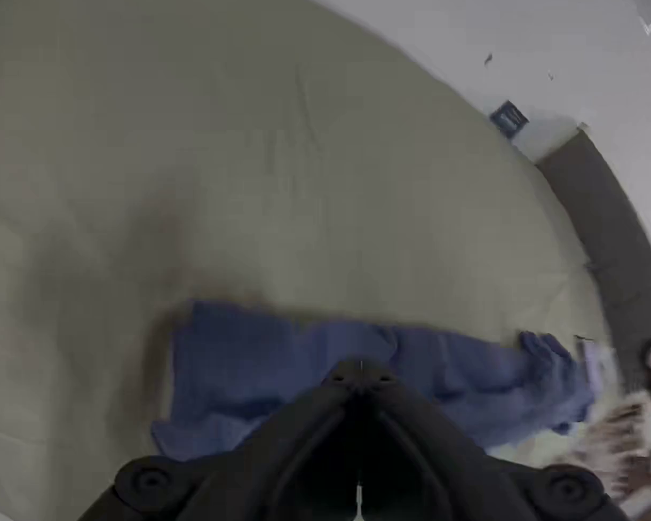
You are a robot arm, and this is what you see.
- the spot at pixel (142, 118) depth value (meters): 0.20
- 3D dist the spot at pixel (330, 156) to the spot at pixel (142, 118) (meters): 0.19
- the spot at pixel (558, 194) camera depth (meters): 1.01
